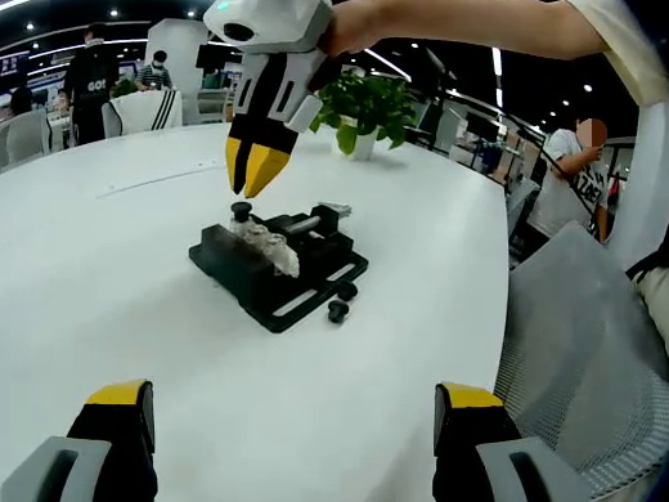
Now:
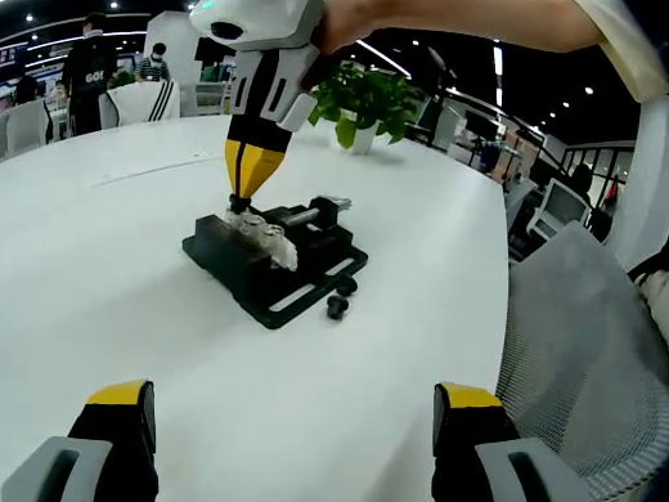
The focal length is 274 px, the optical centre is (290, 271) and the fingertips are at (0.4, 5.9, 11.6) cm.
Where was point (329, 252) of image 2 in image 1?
[331, 259]
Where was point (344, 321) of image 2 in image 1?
[344, 325]
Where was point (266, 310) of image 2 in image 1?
[270, 315]
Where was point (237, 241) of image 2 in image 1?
[241, 249]
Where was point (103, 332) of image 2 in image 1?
[110, 341]
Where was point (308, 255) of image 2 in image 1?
[309, 262]
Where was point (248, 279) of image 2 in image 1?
[253, 286]
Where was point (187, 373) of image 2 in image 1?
[192, 379]
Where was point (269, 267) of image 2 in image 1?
[272, 274]
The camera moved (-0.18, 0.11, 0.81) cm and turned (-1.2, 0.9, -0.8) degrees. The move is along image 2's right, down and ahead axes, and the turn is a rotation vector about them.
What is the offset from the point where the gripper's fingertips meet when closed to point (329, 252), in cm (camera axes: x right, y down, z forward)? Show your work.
Match in image 1: (331, 259)
Lens distortion: small
With the camera's turn undone = (331, 259) rotated by (1.2, -0.9, 0.8) degrees = (327, 254)
Parallax in x = 327 - 329 = -2 px, too small to triangulate
Estimated depth: about 27.3 cm
Right of the camera = (x - centre x) * depth / focal length = (329 - 290) * 27.3 / 274 = 3.9 cm
Down from the camera = (y - centre y) * depth / focal length = (252 - 271) * 27.3 / 274 = -1.9 cm
Offset = (right, down, depth) - fingertips = (3.9, -1.9, 27.3) - (0.4, 5.9, 11.6) = (3.5, -7.8, 15.7) cm
Would closing now pinch that exact spot? no
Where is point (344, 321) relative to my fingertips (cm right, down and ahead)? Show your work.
Match in image 1: (344, 325)
Lens distortion: small
With the camera's turn undone = (344, 325) rotated by (1.2, -0.9, 0.8) degrees = (339, 320)
Parallax in x = 339 - 344 = -5 px, too small to triangulate
Estimated depth: about 22.0 cm
Right of the camera: about 4.5 cm
Down from the camera: about 4.1 cm
Offset = (right, down, depth) - fingertips = (4.5, 4.1, 22.0) - (0.4, 5.9, 11.6) = (4.1, -1.8, 10.4) cm
Would closing now pinch that exact spot? no
